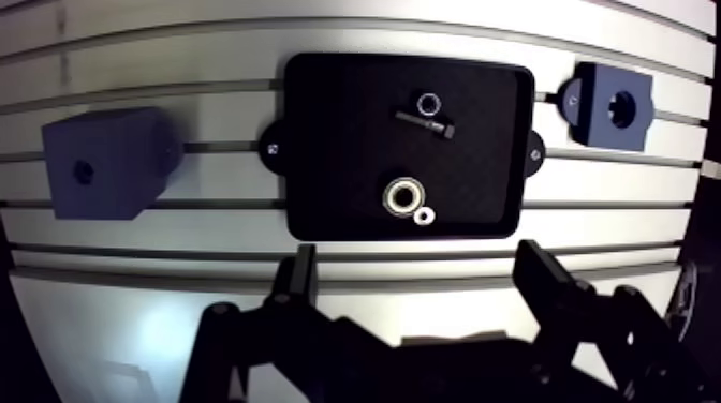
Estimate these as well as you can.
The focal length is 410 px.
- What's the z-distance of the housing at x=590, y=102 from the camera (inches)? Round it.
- About 12 inches.
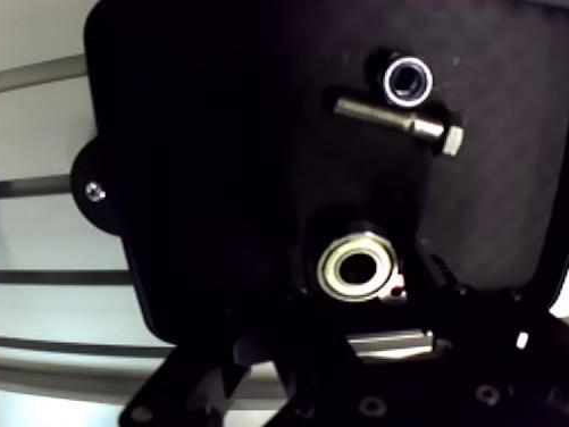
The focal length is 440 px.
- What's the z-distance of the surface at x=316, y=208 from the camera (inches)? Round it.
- About 7 inches.
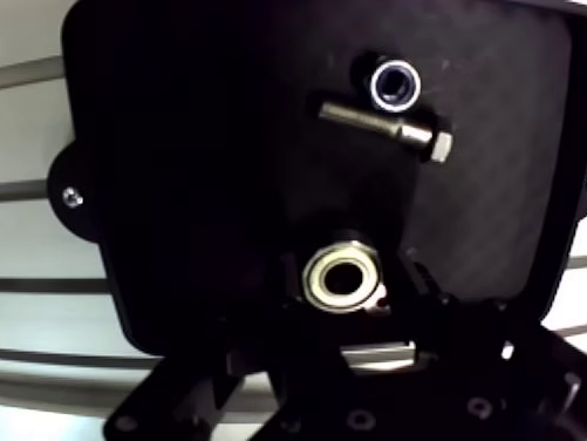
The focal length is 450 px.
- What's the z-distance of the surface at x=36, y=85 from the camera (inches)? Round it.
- About 6 inches.
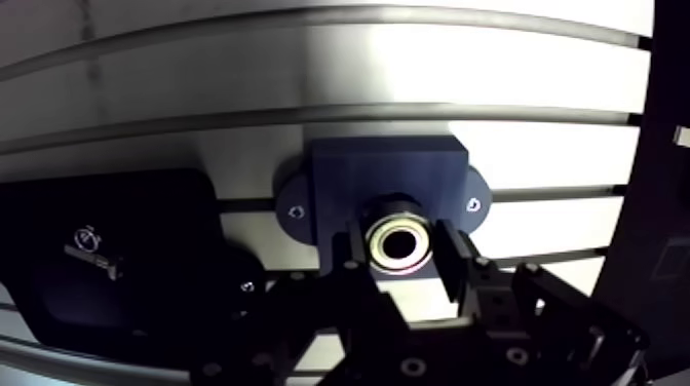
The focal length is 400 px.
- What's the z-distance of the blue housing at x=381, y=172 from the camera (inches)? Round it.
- About 7 inches.
